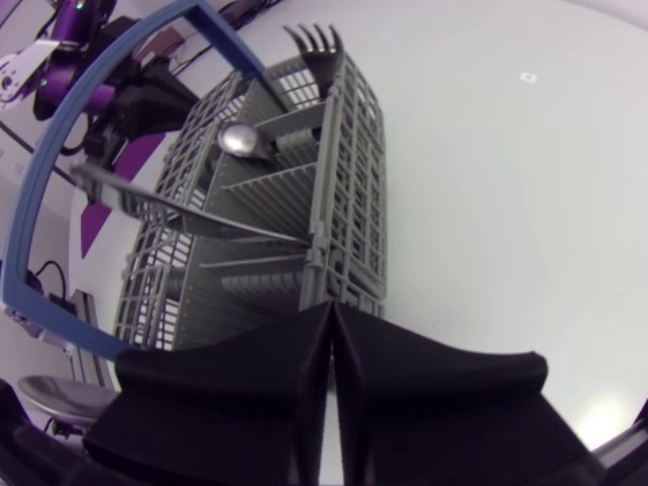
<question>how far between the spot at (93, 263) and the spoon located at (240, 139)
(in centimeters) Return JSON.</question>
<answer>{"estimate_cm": 52.8}</answer>
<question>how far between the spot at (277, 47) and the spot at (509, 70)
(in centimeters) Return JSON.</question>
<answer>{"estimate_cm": 44.7}</answer>
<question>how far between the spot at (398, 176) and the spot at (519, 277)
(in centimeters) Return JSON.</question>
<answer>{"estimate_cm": 13.5}</answer>
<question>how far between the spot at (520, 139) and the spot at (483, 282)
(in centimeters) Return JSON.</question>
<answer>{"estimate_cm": 13.5}</answer>
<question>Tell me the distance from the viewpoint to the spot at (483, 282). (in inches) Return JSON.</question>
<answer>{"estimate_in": 7.5}</answer>
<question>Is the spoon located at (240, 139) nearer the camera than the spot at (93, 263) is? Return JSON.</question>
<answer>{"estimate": true}</answer>
